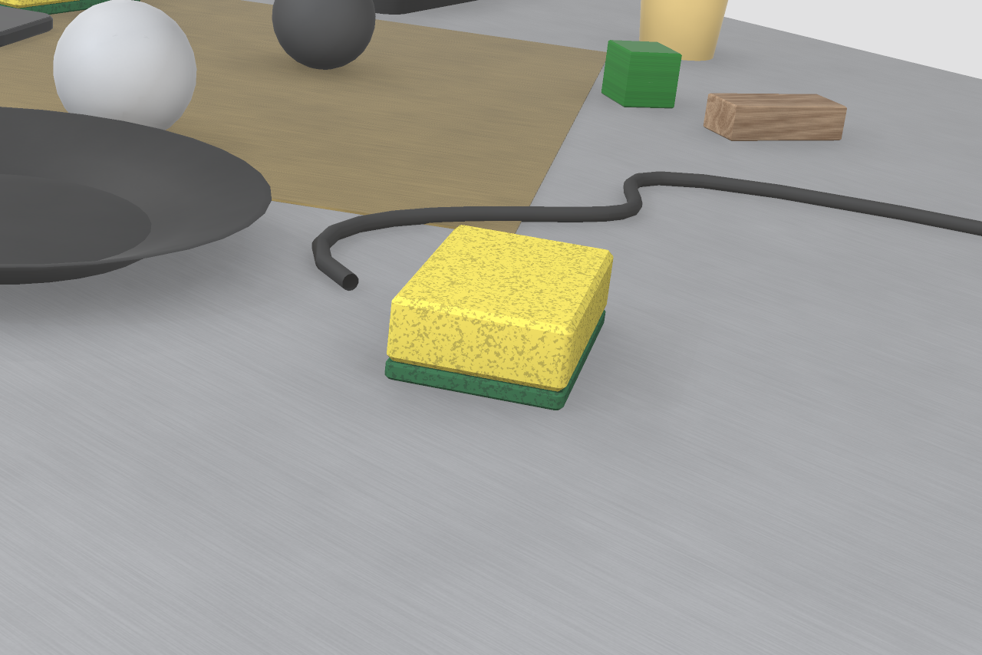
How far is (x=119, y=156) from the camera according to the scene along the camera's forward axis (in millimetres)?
699

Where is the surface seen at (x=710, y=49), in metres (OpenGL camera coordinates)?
(0.142, 0.180, -1.106)

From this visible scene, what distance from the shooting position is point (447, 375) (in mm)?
535

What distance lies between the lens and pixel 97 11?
0.73 meters

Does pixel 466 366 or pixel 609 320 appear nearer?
pixel 466 366

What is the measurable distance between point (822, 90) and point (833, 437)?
561mm

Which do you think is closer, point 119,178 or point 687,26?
point 119,178

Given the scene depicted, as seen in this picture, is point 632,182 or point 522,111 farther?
point 522,111

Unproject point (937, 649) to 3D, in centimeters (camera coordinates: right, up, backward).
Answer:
(10.9, -7.9, -41.8)

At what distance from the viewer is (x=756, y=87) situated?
1044 millimetres

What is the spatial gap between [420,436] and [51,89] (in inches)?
16.38

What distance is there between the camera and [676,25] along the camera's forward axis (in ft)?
3.58

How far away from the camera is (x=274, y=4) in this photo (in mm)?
932

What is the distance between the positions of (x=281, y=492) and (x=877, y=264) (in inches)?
13.68

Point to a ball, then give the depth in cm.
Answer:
(125,64), 72.5 cm

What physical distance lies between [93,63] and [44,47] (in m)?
0.21

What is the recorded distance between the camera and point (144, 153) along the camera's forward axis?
0.70 m

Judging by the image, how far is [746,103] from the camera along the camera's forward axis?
903 millimetres
